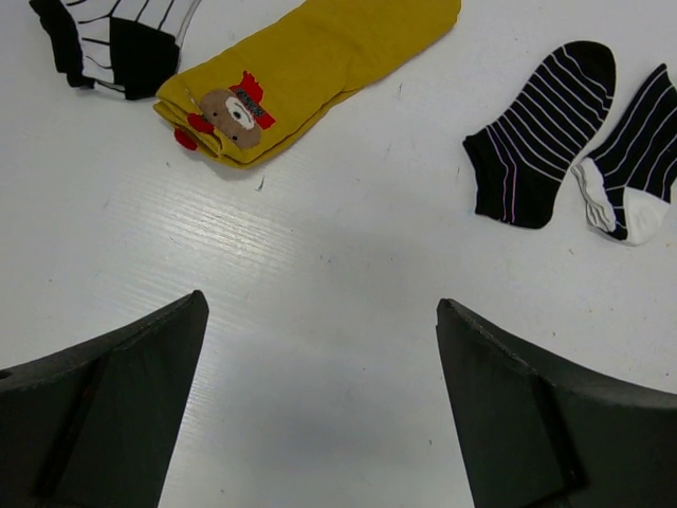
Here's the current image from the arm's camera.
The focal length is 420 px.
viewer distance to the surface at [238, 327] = 31cm.
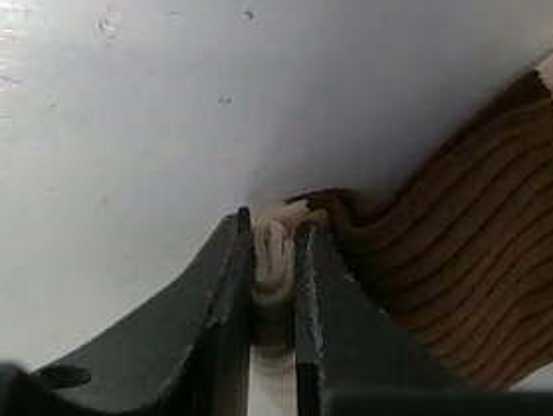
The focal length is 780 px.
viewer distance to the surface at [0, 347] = 17cm.
